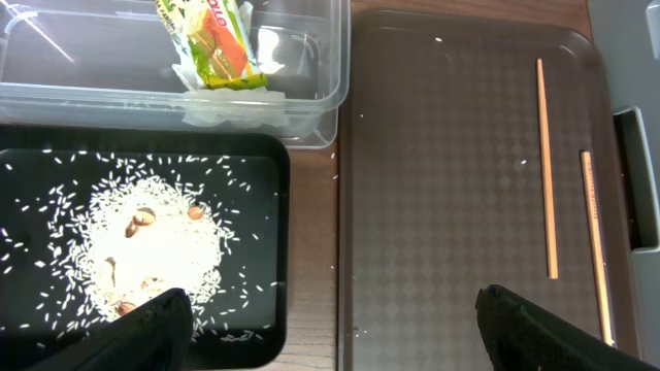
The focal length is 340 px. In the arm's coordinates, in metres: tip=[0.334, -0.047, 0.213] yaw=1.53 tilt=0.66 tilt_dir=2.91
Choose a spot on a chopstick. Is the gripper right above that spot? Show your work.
Chopstick: pixel (547, 165)
Spot straight below the gripper: (296, 266)
Error right in the image ≈ 0.261 m
Error up in the image ≈ 0.107 m
Image right, in the arm's axes = (cos(yaw), sin(yaw)) = (cos(1.53), sin(1.53)) = (0.041, 0.999)
Image up, in the arm's axes = (-sin(yaw), cos(yaw)) = (-0.999, 0.041)
Move = error right · image right + error up · image up = 0.261 · (0.041, 0.999) + 0.107 · (-0.999, 0.041) = (-0.096, 0.265) m
New position = tip + move = (0.334, -0.047) + (-0.096, 0.265) = (0.238, 0.218) m
Distance to move = √((-0.096)² + 0.265²) = 0.282 m
Lined up (within 0.02 m)? 0.282 ≥ 0.02, so no
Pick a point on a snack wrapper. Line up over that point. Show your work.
Snack wrapper: pixel (202, 22)
Spot straight below the gripper: (296, 266)
Error right in the image ≈ -0.081 m
Error up in the image ≈ 0.183 m
Image right, in the arm's axes = (cos(yaw), sin(yaw)) = (cos(1.53), sin(1.53)) = (0.041, 0.999)
Image up, in the arm's axes = (-sin(yaw), cos(yaw)) = (-0.999, 0.041)
Move = error right · image right + error up · image up = -0.081 · (0.041, 0.999) + 0.183 · (-0.999, 0.041) = (-0.186, -0.073) m
New position = tip + move = (0.334, -0.047) + (-0.186, -0.073) = (0.148, -0.120) m
Distance to move = √((-0.186)² + (-0.073)²) = 0.200 m
Already lined up (within 0.02 m)? 0.200 ≥ 0.02, so no
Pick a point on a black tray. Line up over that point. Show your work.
Black tray: pixel (258, 160)
Spot straight below the gripper: (296, 266)
Error right in the image ≈ -0.040 m
Error up in the image ≈ 0.098 m
Image right, in the arm's axes = (cos(yaw), sin(yaw)) = (cos(1.53), sin(1.53)) = (0.041, 0.999)
Image up, in the arm's axes = (-sin(yaw), cos(yaw)) = (-0.999, 0.041)
Move = error right · image right + error up · image up = -0.040 · (0.041, 0.999) + 0.098 · (-0.999, 0.041) = (-0.100, -0.036) m
New position = tip + move = (0.334, -0.047) + (-0.100, -0.036) = (0.234, -0.083) m
Distance to move = √((-0.100)² + (-0.036)²) = 0.106 m
Already lined up (within 0.02 m)? 0.106 ≥ 0.02, so no
